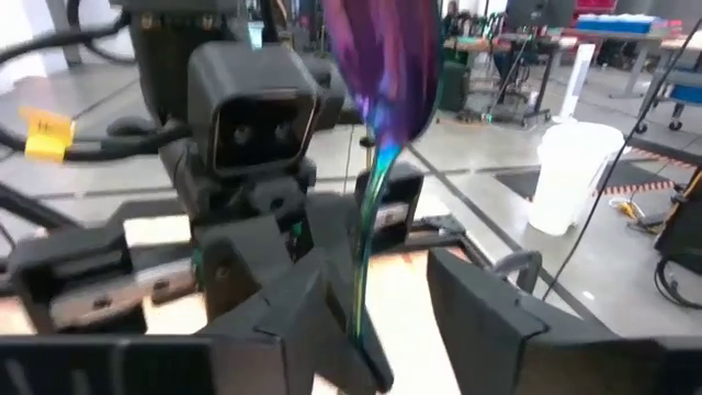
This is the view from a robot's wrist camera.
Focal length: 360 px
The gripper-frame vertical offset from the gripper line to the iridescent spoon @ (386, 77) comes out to five centimetres up.
